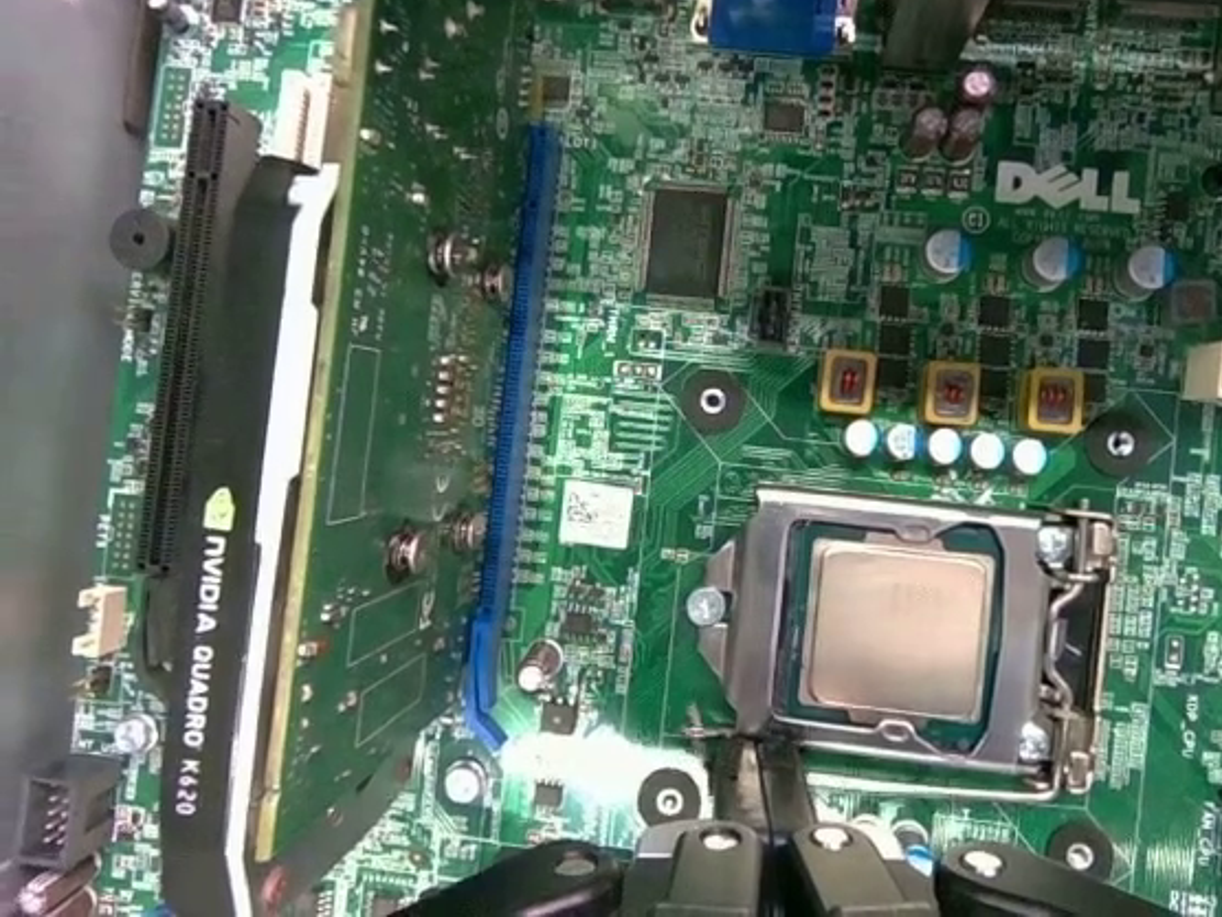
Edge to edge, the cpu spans 3.2 cm.
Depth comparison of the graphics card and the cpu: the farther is the cpu.
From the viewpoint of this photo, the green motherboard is 16.6 cm away.
